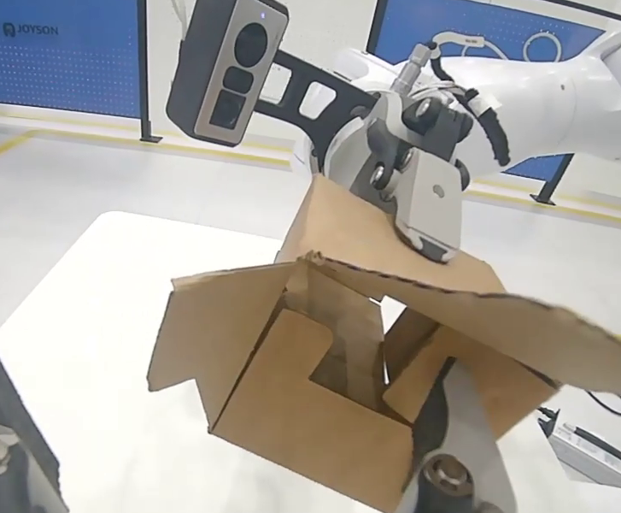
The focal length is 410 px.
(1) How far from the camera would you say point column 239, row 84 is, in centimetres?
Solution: 21.0
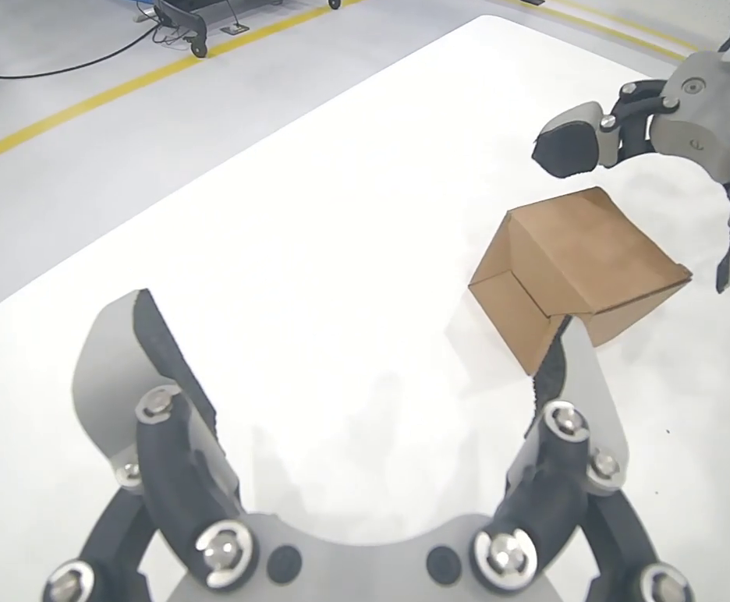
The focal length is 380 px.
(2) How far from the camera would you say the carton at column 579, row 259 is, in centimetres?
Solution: 20.6
